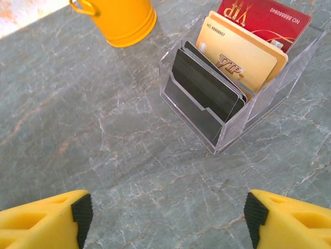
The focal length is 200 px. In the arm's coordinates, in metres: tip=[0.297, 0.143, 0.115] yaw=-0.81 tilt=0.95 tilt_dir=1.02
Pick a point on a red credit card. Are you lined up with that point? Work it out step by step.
Red credit card: pixel (266, 18)
Going straight down, the gripper lands at: (207, 209)
Error right in the image ≈ 0.075 m
Error up in the image ≈ 0.147 m
Image right, in the arm's axes = (cos(yaw), sin(yaw)) = (cos(-0.81), sin(-0.81)) = (0.689, -0.724)
Image up, in the arm's axes = (-sin(yaw), cos(yaw)) = (0.724, 0.689)
Move = error right * image right + error up * image up = 0.075 * (0.689, -0.724) + 0.147 * (0.724, 0.689) = (0.158, 0.047) m
New position = tip + move = (0.297, 0.143) + (0.158, 0.047) = (0.455, 0.190) m
Distance to move = sqrt(0.158^2 + 0.047^2) = 0.165 m
Lined up (within 0.02 m)? 0.165 >= 0.02, so no
